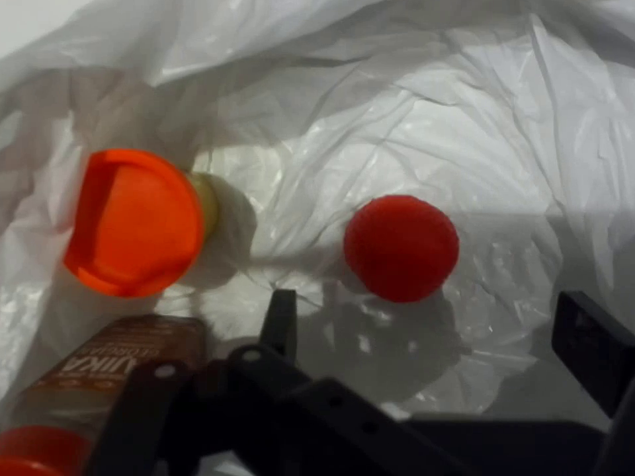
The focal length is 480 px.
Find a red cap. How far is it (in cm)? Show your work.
Pixel: (138, 235)
Edges: (122, 295), (157, 155)
Span in the image = √((157 - 122)² + (295 - 155)²) = 144 px
Real span ≈ 4.9 cm
Distance from the camera = focal length · real span / span in the image = 480 · 4.9 / 144 = 16.3 cm
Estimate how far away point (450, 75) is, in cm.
19.9
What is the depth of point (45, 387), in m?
0.15
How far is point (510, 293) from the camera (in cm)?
21.9
